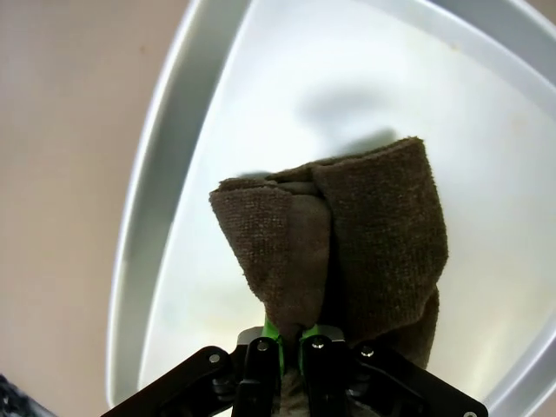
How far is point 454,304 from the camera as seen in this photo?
156 mm

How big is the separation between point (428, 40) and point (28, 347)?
0.39 metres

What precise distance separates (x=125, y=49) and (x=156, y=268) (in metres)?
0.12

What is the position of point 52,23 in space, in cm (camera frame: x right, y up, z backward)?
(-14.5, 12.4, -13.8)

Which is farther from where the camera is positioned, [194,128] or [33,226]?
[33,226]

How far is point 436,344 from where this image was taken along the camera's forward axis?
0.539 ft

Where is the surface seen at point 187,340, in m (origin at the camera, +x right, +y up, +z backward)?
(-0.056, -0.076, -0.179)

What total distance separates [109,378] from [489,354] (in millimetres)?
281

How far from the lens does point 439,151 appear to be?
136mm

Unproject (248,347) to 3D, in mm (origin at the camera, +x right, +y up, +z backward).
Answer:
(-10, -46, -103)

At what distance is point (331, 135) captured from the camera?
0.14 metres

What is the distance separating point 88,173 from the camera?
16.2 centimetres

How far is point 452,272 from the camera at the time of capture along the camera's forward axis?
151 millimetres

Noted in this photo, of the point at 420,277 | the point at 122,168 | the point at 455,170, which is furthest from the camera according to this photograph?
the point at 122,168

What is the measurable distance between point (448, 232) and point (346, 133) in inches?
2.87

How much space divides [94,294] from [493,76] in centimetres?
27.0

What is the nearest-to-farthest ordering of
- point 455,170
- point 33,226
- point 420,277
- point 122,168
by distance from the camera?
point 420,277 → point 455,170 → point 122,168 → point 33,226

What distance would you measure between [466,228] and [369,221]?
6.9 centimetres

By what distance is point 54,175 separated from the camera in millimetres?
165

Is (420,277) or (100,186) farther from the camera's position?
(100,186)

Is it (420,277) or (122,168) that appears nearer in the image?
(420,277)

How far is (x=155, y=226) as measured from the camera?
150 millimetres

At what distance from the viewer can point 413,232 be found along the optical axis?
0.12 meters
